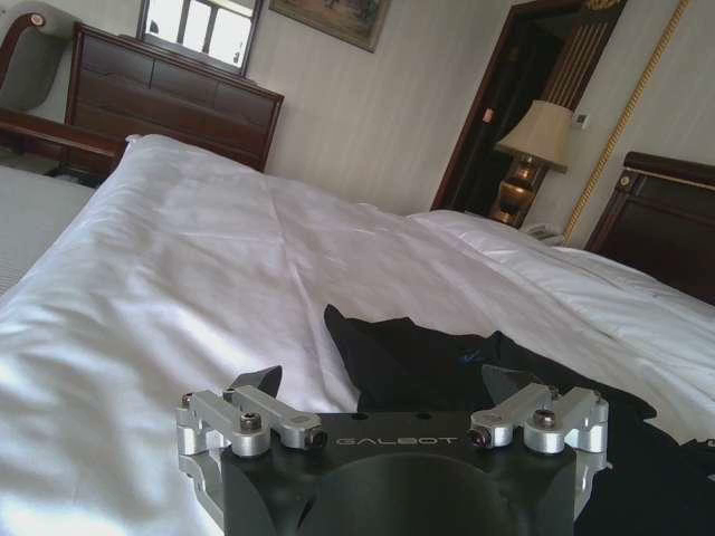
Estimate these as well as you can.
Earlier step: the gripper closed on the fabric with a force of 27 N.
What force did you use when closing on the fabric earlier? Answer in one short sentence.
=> I closed on the fabric with a force of 27 N.
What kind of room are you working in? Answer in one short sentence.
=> I am in a bedroom that looks like a hotel room.
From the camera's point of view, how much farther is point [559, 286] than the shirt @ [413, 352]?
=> 0.62 meters
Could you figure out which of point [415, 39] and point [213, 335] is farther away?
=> point [415, 39]
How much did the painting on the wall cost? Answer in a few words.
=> I can't tell from the photo.
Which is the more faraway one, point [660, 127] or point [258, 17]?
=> point [258, 17]
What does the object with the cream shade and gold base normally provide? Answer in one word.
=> Light
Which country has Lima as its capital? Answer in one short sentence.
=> Lima is the capital of Peru.
